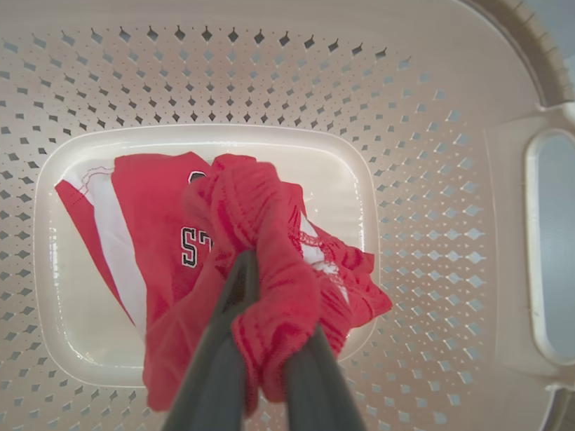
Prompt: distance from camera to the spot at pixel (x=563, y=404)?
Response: 11 centimeters

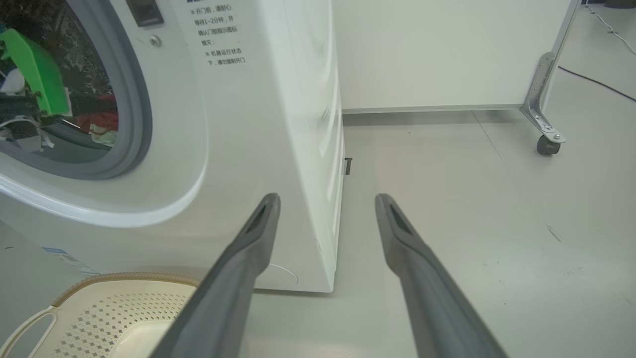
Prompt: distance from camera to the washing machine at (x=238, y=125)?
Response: 19 centimeters

